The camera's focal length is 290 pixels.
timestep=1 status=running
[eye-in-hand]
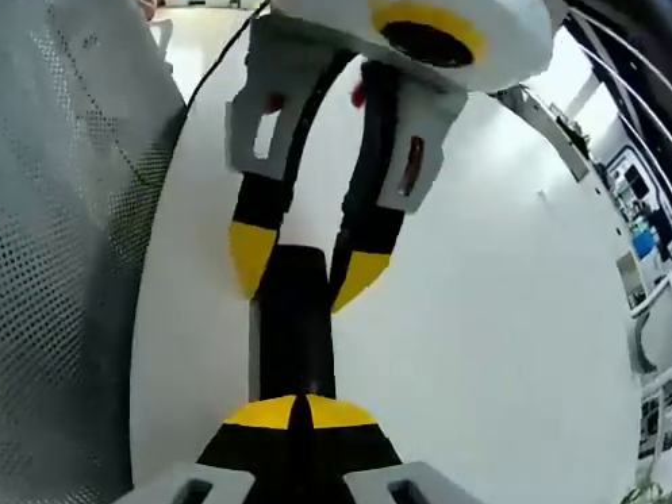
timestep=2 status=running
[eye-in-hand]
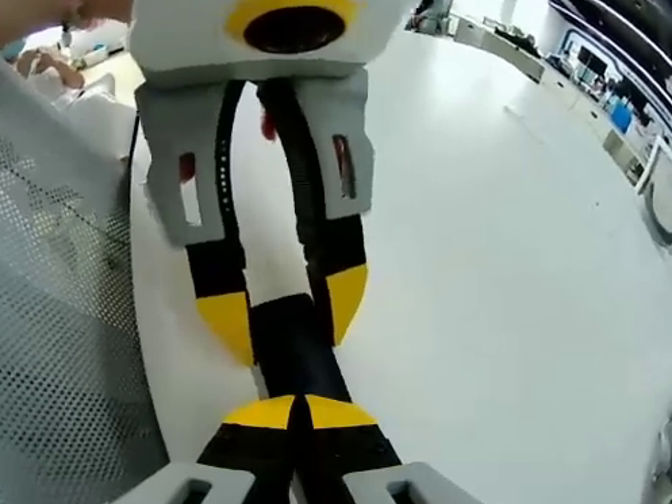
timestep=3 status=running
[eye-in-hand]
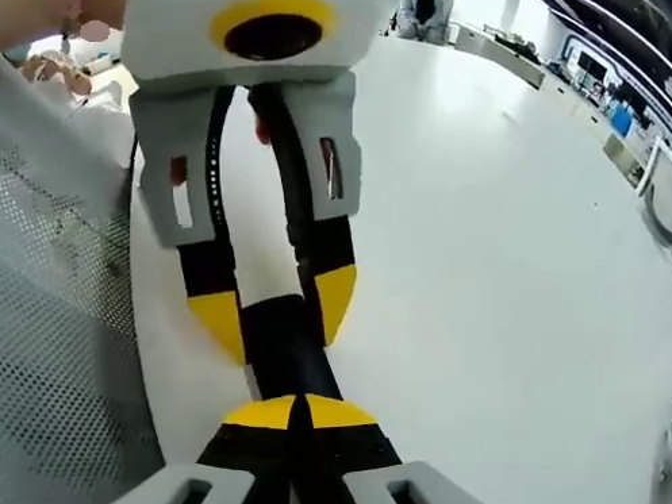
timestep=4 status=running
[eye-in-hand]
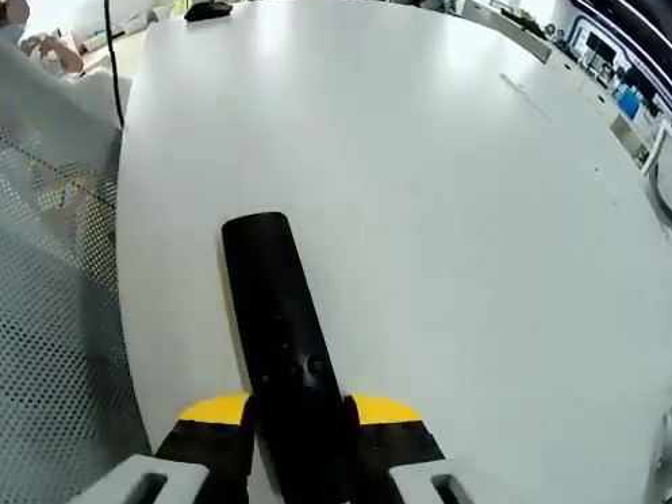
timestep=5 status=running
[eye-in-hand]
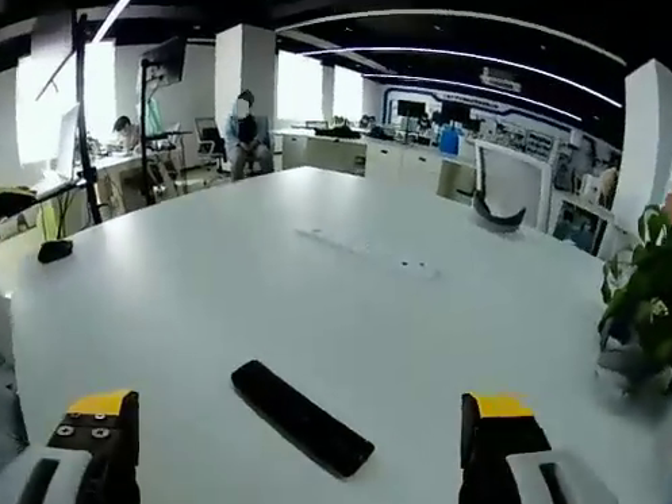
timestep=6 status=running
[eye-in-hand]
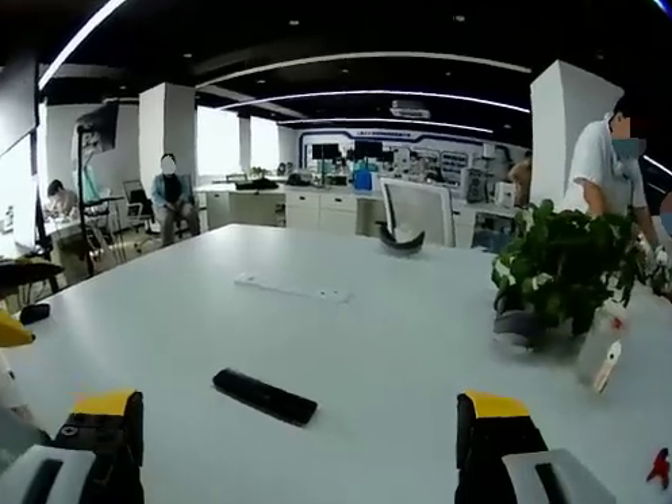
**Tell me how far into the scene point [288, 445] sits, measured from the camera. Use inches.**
Around 10.6 inches.

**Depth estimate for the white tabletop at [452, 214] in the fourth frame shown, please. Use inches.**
7.5 inches.

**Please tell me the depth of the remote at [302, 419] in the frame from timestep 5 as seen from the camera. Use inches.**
Looks like 8.5 inches.

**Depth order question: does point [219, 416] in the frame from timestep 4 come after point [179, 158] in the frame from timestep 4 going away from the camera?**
No

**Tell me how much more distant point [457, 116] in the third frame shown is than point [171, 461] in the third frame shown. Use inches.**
About 10.1 inches.

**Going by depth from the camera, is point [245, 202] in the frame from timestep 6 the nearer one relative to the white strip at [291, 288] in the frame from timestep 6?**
No

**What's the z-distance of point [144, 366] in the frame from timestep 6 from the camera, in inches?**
Point [144, 366] in the frame from timestep 6 sits about 14.0 inches away.

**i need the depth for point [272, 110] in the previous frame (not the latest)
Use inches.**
I'd say 154.1 inches.

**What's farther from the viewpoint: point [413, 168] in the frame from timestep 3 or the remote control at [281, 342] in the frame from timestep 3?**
Probably point [413, 168] in the frame from timestep 3.

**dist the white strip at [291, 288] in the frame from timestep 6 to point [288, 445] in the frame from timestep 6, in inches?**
Roughly 17.1 inches.

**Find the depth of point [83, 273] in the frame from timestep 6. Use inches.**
Point [83, 273] in the frame from timestep 6 sits about 77.5 inches away.

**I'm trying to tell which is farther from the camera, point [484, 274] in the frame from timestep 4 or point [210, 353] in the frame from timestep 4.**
Farther: point [484, 274] in the frame from timestep 4

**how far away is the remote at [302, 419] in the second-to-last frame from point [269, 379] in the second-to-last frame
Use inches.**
Estimated: 2.2 inches.

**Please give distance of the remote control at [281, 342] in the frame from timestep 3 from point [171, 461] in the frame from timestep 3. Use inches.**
Roughly 3.8 inches.

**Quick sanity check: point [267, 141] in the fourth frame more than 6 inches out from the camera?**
Yes

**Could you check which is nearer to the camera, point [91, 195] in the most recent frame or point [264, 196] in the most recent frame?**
Point [91, 195] in the most recent frame is closer to the camera.

